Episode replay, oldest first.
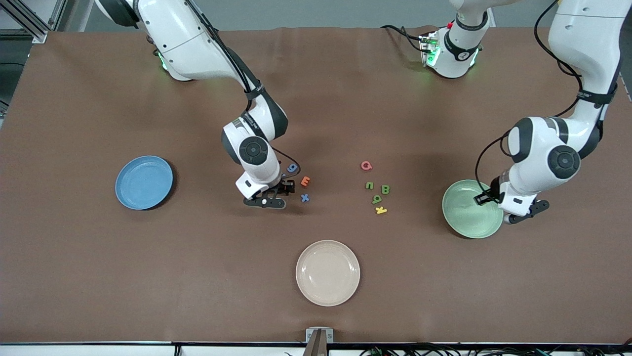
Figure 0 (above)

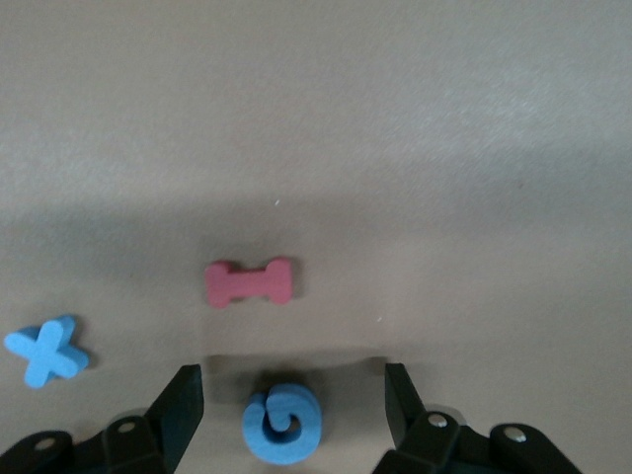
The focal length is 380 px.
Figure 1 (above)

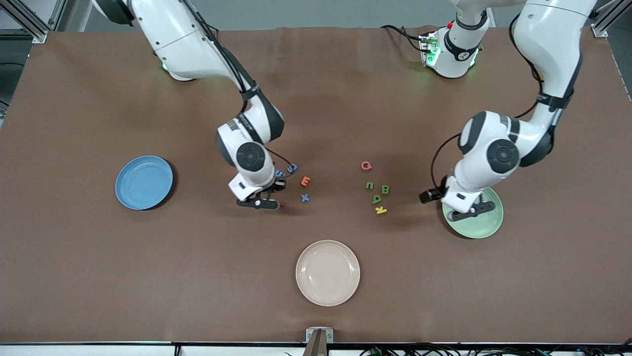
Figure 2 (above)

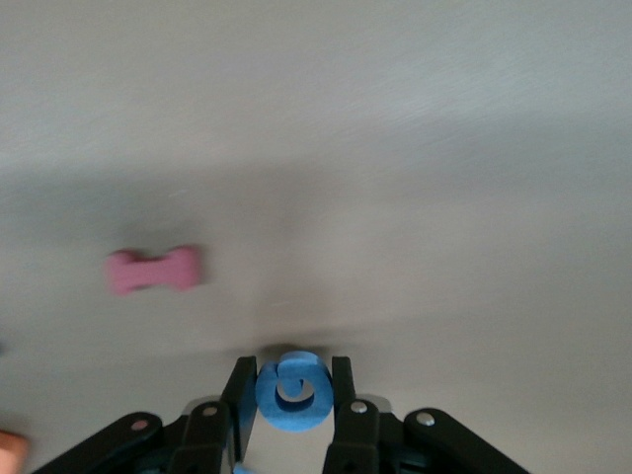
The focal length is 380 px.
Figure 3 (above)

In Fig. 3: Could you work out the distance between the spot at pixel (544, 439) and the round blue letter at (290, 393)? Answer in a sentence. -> The estimated distance from the round blue letter at (290, 393) to the spot at pixel (544, 439) is 13.6 cm.
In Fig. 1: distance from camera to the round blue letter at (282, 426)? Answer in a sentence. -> The round blue letter at (282, 426) lies at roughly 15.2 cm from the camera.
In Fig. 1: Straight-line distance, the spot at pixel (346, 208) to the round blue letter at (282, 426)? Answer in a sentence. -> The segment joining the spot at pixel (346, 208) and the round blue letter at (282, 426) has a length of 9.0 cm.
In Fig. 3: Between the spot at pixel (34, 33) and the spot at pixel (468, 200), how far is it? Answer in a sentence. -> A straight line from the spot at pixel (468, 200) to the spot at pixel (34, 33) would be 17.3 cm long.
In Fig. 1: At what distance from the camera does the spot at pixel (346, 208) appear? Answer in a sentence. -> The distance between the camera and the spot at pixel (346, 208) comes out to 14.6 cm.
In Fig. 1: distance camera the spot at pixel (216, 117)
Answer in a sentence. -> The spot at pixel (216, 117) appears at a camera distance of 14.2 cm.
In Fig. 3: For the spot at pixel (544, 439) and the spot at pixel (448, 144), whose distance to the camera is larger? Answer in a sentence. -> From the camera's viewpoint, the farther of the spot at pixel (544, 439) and the spot at pixel (448, 144) is the spot at pixel (544, 439).
